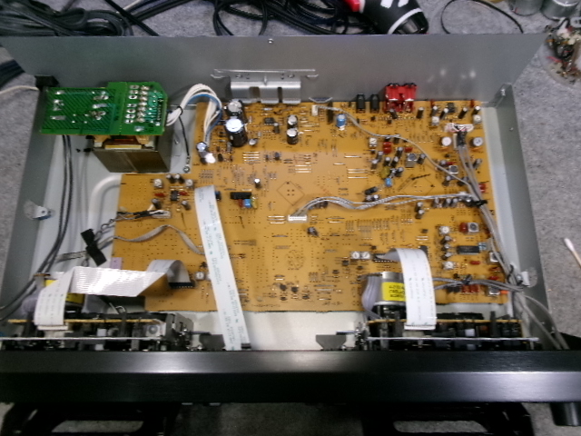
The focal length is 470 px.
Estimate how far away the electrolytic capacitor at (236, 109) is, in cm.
43.8
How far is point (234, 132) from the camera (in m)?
0.42
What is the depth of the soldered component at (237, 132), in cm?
43.1
